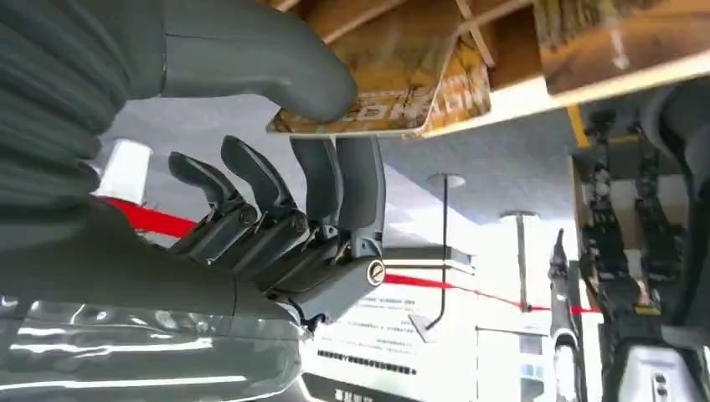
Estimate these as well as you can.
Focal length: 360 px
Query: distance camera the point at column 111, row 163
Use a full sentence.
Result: The distance between the lens and the point at column 111, row 163 is 256.4 centimeters.
